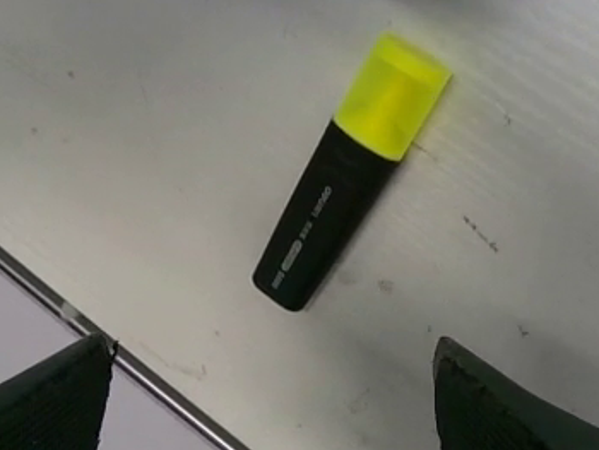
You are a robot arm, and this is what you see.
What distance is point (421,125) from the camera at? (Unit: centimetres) 22.6 centimetres
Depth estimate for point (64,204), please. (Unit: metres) 0.305 metres
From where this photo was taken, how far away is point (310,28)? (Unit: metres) 0.234 metres
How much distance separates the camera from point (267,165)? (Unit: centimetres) 25.5 centimetres
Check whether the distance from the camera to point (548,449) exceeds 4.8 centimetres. Yes
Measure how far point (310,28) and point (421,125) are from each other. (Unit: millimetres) 51 millimetres
